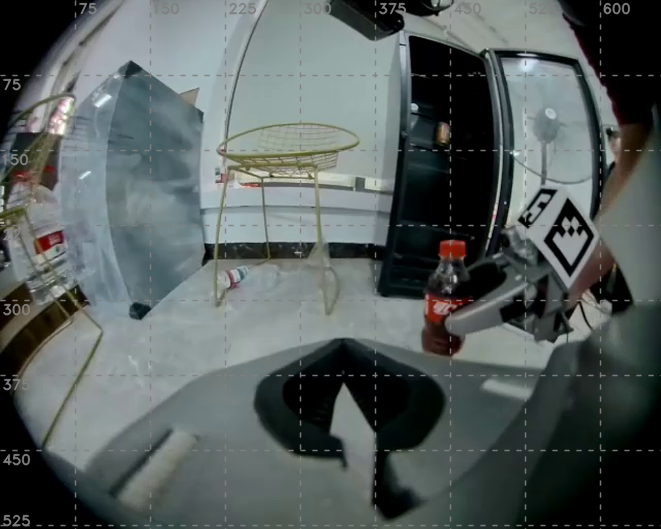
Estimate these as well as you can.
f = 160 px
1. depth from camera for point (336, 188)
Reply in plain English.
The scene depth at point (336, 188) is 988 mm.
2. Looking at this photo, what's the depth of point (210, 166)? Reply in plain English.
The distance between the camera and point (210, 166) comes out to 622 mm.
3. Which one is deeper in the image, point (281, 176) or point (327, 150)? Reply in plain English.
Comparing point (281, 176) and point (327, 150), the more distant object is point (281, 176).
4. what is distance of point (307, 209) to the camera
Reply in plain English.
The z-distance from the camera to point (307, 209) is 801 mm.
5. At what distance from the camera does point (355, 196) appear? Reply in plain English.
Point (355, 196) lies at roughly 810 mm from the camera.
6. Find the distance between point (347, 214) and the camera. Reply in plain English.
In this image, the depth of point (347, 214) is roughly 856 mm.
